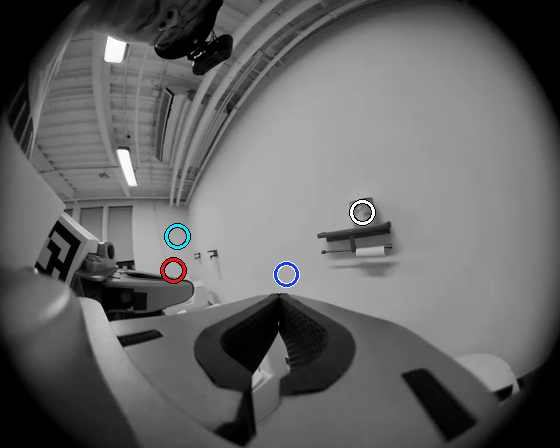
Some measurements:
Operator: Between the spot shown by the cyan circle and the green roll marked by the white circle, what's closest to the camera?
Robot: the green roll marked by the white circle
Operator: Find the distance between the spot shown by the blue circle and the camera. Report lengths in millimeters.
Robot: 832 millimetres
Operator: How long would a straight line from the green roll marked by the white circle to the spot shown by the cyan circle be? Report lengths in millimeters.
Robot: 4223 millimetres
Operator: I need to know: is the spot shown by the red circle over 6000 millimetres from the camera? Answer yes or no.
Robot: no
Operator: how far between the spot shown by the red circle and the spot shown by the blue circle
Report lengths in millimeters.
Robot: 3694 millimetres
